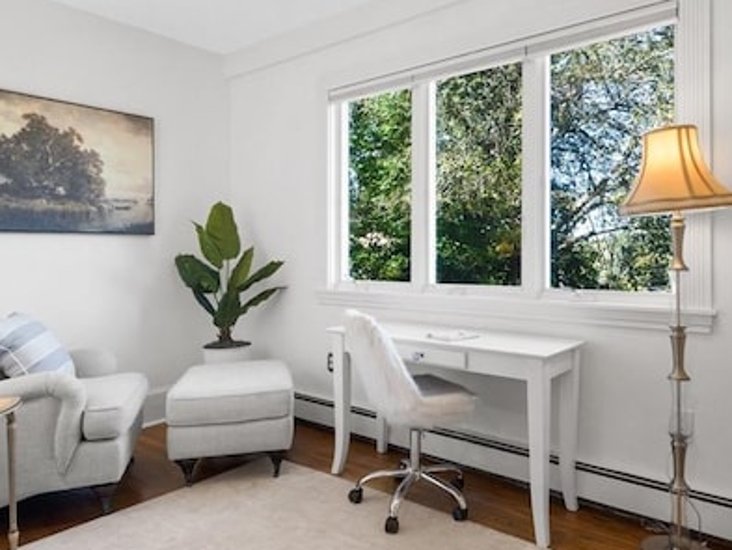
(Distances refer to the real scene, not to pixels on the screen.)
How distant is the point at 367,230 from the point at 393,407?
1536mm

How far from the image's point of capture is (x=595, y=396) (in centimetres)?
251

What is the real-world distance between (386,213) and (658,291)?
1.71m

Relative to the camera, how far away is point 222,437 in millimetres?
2865

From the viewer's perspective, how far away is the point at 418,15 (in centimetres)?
312

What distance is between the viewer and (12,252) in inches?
133

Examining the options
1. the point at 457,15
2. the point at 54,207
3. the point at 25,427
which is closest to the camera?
the point at 25,427

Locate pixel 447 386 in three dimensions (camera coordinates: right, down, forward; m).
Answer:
(0.39, 0.52, 2.57)

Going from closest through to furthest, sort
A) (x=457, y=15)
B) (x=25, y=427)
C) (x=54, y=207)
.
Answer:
(x=25, y=427), (x=457, y=15), (x=54, y=207)

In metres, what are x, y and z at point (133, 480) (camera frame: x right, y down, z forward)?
(-1.22, 1.08, 3.00)

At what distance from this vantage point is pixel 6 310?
11.0 ft

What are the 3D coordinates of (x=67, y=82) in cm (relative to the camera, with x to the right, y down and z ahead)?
(-187, -122, 354)

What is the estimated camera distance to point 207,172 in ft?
14.1

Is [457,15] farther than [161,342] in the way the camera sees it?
No

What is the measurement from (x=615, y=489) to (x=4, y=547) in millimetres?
2608

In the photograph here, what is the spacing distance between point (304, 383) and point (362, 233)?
1141 millimetres

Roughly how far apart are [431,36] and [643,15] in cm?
117

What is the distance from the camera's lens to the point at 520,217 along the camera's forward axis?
284 centimetres

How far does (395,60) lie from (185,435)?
239 centimetres

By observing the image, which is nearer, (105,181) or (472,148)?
(472,148)

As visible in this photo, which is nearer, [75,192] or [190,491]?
[190,491]

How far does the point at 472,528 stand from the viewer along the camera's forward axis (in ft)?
7.75

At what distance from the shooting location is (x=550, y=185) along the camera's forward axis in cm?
275
